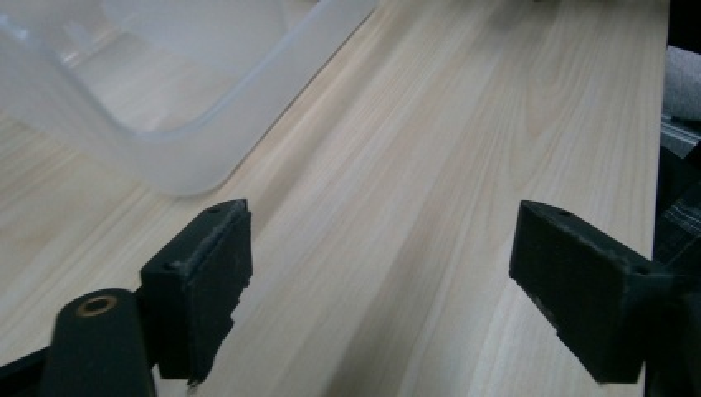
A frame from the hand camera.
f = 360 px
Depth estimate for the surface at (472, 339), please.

0.143 m.

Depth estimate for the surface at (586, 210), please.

0.180 m.

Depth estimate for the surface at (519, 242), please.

0.092 m.

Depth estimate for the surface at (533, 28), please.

0.265 m.

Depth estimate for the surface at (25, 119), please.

0.168 m.

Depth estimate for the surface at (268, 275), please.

0.150 m.

